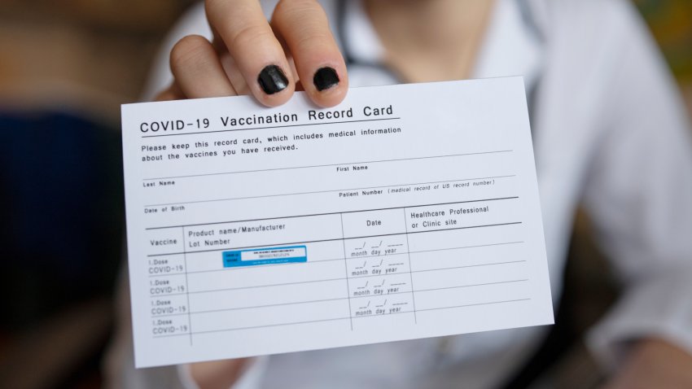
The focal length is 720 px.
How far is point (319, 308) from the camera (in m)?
0.18
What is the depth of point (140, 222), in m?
0.17
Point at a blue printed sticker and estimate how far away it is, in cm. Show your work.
Pixel: (264, 256)
Edge pixels: (223, 259), (307, 253)
Span in the image = sqrt((307 - 223)^2 + (259 - 253)^2) = 84 px
Real span: about 2.1 cm
Distance = focal length * real span / span in the image = 720 * 2.1 / 84 = 18.0 cm
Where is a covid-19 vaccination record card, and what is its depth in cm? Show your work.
Pixel: (330, 220)
Edge pixels: (129, 240), (539, 204)
Span in the image = sqrt((539 - 129)^2 + (240 - 204)^2) = 412 px
Real span: about 10.1 cm
Distance = focal length * real span / span in the image = 720 * 10.1 / 412 = 17.7 cm
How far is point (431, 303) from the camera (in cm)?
17.8
